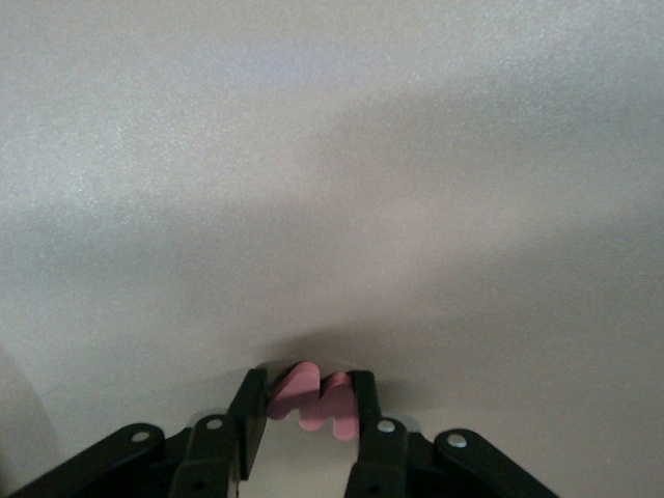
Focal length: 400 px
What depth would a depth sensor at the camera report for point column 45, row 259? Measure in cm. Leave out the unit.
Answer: 14.9
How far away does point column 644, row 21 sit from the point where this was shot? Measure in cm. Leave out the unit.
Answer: 11.5
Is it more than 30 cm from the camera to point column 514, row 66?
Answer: No.
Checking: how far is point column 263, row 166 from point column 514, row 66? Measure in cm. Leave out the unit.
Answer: 8.4
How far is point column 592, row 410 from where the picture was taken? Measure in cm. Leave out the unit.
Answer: 14.9
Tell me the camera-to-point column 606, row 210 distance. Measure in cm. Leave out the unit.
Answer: 13.0
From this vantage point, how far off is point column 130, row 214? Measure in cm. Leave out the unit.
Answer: 14.1
